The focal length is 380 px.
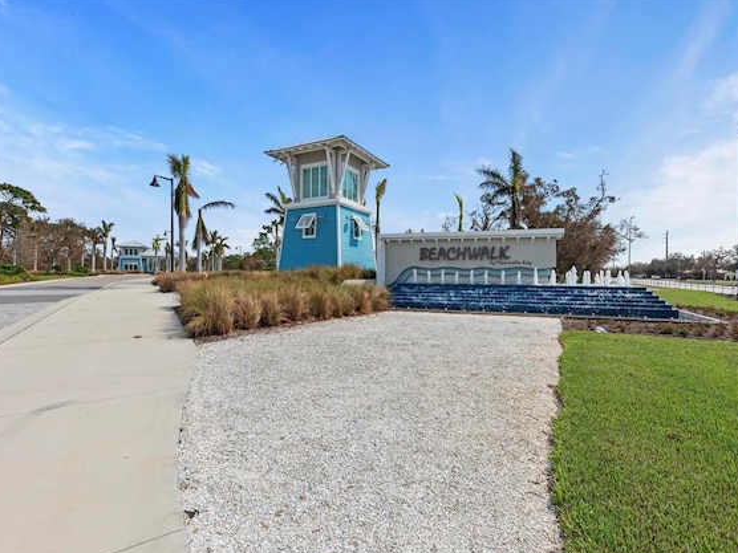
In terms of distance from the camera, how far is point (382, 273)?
66.4ft

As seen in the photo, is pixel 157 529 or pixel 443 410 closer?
pixel 157 529

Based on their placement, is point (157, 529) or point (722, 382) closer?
point (157, 529)

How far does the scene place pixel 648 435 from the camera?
3.34 metres

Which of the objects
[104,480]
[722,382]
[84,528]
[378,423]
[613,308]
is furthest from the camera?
[613,308]

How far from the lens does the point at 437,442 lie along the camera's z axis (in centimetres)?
345

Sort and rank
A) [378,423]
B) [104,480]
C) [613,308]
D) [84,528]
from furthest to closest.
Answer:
1. [613,308]
2. [378,423]
3. [104,480]
4. [84,528]

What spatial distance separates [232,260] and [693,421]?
2866 inches

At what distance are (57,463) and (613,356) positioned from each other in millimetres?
7257

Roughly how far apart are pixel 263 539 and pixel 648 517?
2357mm

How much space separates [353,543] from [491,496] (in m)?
1.05

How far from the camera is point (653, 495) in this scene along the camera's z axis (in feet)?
8.29

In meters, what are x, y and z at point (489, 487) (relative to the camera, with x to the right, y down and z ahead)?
(0.88, 1.55, 2.77)

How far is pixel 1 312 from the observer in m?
11.2

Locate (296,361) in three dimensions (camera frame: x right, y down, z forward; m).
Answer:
(-1.17, 1.38, 6.18)

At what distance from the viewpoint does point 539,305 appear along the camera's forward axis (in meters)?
14.1

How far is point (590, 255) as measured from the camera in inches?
1252

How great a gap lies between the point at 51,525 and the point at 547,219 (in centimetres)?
3607

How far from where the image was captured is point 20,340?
24.0 feet

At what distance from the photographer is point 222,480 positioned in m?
2.87

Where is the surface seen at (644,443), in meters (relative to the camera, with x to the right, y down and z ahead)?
(2.34, 1.42, 3.19)

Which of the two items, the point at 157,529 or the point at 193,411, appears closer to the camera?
the point at 157,529

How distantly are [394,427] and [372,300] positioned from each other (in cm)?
958
